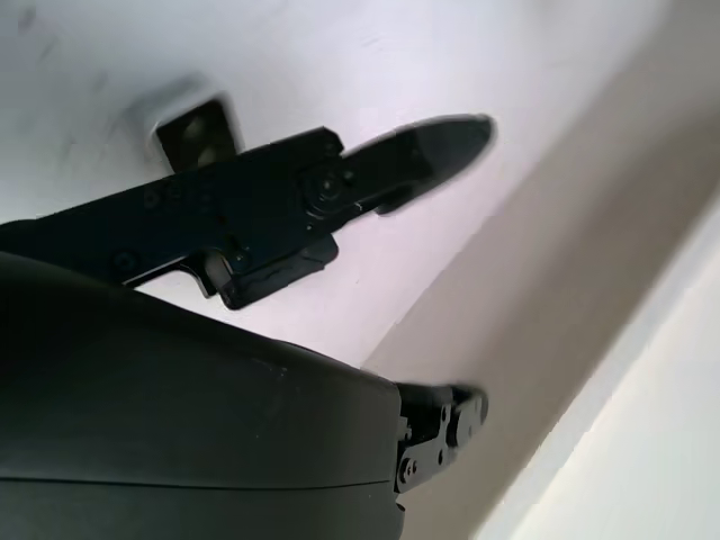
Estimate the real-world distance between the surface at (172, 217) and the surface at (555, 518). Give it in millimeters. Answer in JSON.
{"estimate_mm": 817}
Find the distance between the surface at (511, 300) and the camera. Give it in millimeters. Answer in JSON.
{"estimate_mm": 791}
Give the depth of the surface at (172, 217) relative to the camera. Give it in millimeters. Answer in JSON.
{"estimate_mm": 76}
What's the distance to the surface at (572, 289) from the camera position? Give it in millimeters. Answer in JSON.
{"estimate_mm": 779}
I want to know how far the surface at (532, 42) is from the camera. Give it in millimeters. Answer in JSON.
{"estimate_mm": 469}
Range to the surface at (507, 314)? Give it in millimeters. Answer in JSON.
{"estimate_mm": 793}
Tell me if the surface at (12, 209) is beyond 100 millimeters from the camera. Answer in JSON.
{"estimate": true}
